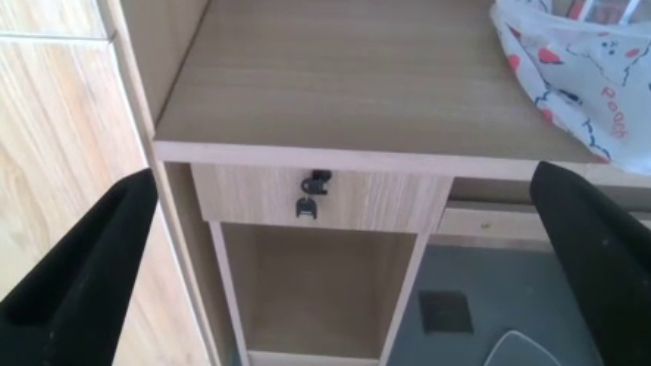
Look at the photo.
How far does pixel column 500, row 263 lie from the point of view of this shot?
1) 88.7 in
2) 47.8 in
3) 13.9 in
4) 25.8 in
2)

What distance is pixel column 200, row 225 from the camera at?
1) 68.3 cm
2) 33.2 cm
1)

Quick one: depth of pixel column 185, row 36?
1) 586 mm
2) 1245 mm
1)

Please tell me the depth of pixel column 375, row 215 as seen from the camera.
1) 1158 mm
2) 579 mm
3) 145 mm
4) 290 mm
2)

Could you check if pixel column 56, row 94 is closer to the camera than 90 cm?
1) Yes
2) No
1)

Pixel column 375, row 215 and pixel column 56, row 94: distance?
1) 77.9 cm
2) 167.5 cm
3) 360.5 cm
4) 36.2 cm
4)

